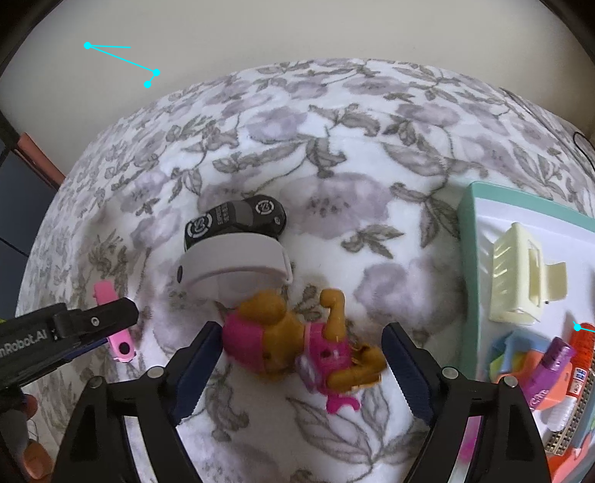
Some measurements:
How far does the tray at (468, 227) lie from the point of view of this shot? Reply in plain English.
I'd say 107 mm.
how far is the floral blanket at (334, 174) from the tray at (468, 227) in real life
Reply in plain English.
About 101 mm apart.
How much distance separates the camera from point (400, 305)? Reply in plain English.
The camera is 120 mm from point (400, 305).
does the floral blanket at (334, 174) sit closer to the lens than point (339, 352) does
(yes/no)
No.
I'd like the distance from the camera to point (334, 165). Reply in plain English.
Depth: 174 mm.
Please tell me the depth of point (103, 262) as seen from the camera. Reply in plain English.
About 195 mm.
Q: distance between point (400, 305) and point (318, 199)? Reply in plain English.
My estimate is 90 mm.
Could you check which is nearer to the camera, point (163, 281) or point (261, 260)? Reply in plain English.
Point (261, 260), it seems.
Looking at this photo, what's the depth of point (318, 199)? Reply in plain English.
Maybe 164 mm.
